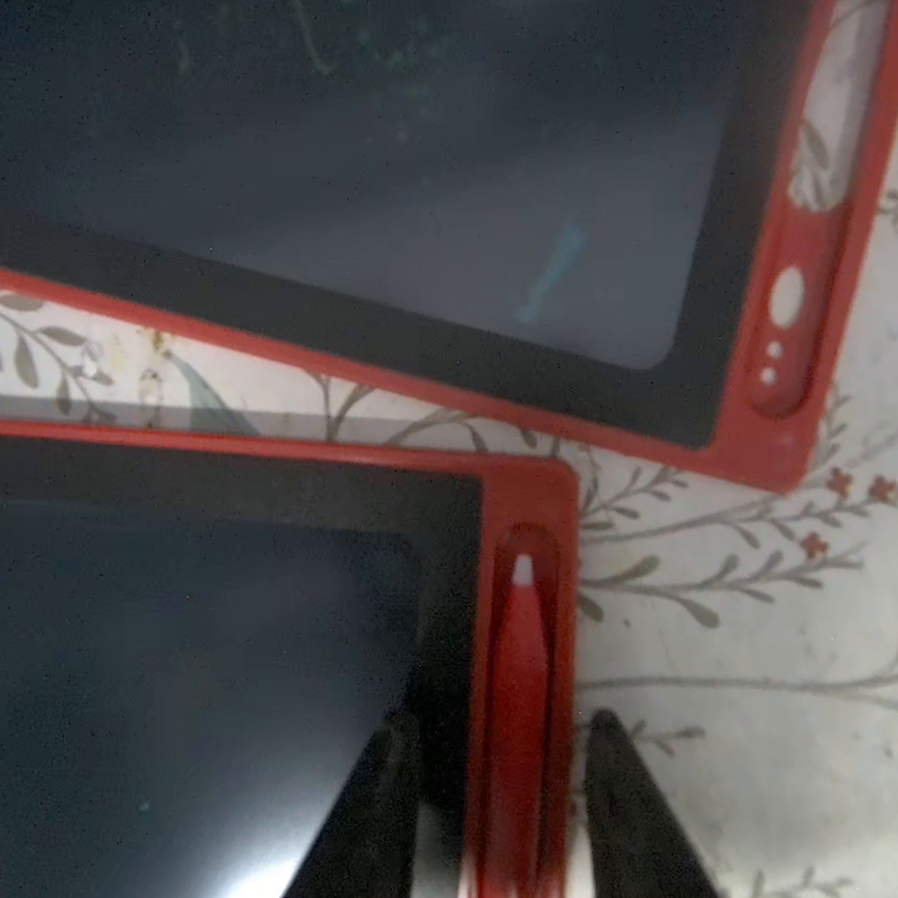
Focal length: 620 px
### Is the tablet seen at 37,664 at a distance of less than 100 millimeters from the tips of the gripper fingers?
Yes

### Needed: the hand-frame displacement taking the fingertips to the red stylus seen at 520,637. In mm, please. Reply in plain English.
I'd say 1 millimeter to the right, 16 millimeters up and 5 millimeters forward.

